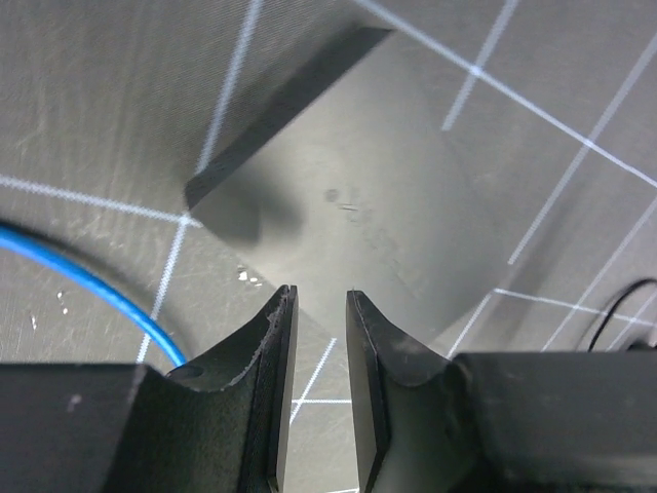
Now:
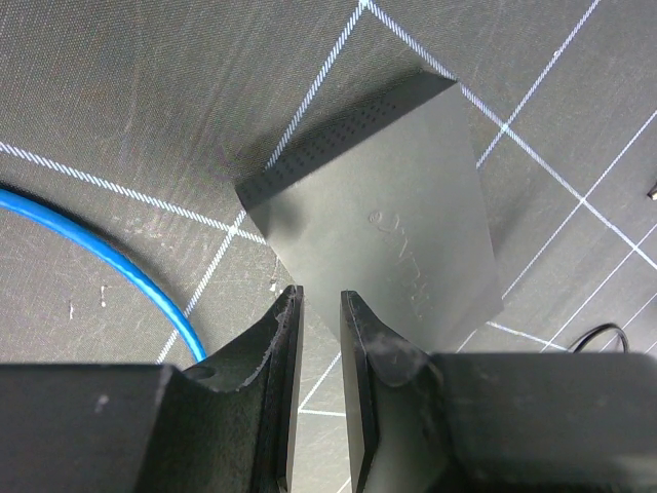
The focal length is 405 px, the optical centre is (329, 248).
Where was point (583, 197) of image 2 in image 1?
[588, 139]
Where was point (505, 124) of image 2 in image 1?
[474, 67]
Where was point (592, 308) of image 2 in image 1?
[623, 264]
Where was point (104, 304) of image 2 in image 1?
[65, 310]
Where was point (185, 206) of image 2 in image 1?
[126, 202]
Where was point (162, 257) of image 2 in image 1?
[115, 256]
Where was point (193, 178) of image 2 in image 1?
[127, 171]
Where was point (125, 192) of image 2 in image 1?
[58, 193]
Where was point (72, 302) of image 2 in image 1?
[32, 312]
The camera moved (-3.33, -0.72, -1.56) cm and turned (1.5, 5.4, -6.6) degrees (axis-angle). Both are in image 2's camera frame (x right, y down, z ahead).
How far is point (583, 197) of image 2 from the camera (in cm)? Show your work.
Same point in image 1: (588, 139)
Lens distortion: small
With the camera's turn undone = (588, 139) rotated by (-1.5, -5.4, 6.6) degrees = (545, 182)
Parallax in x = 545 - 583 = -38 px
Pixels from centre = 545 - 329 = 216 px
Depth = (focal length * move right - pixels from centre * move ahead) / parallax = (405 * (-3.33) - 216 * (-1.56)) / (-38) = (-1348.65 - (-336.96)) / (-38) = -1011.69 / (-38) = 26.6 cm
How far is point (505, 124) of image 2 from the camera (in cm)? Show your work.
Same point in image 1: (474, 67)
Lens distortion: small
With the camera's turn undone = (474, 67) rotated by (-1.5, -5.4, 6.6) degrees = (449, 100)
Parallax in x = 449 - 505 = -56 px
Pixels from centre = 449 - 329 = 120 px
Depth = (focal length * move right - pixels from centre * move ahead) / parallax = (405 * (-3.33) - 120 * (-1.56)) / (-56) = (-1348.65 - (-187.2)) / (-56) = -1161.45 / (-56) = 20.7 cm
